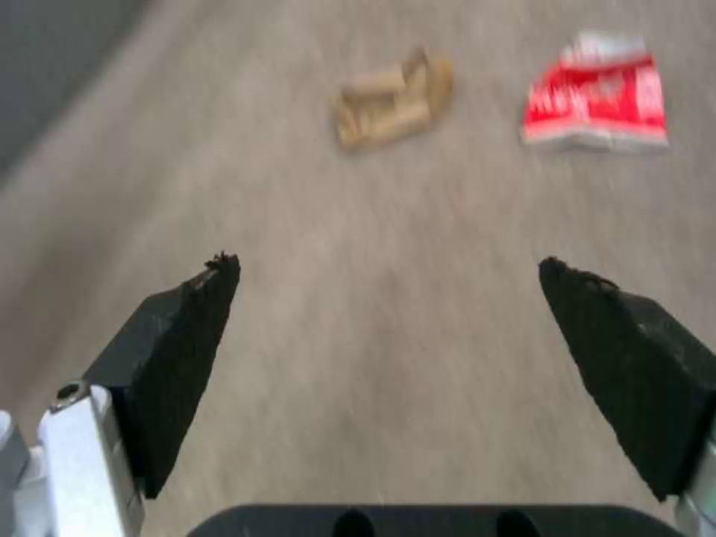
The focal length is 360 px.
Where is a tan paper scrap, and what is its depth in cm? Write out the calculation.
Position in the image: (391, 101)
Opposite edges: (335, 130), (453, 73)
Apparent span = sqrt((453 - 335)^2 + (130 - 73)^2) = 131 px
True span ≈ 18.3 cm
Distance = focal length * true span / apparent span = 360 * 18.3 / 131 = 50.3 cm
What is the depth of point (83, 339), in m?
0.496
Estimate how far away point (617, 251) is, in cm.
40.3
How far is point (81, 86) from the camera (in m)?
0.726
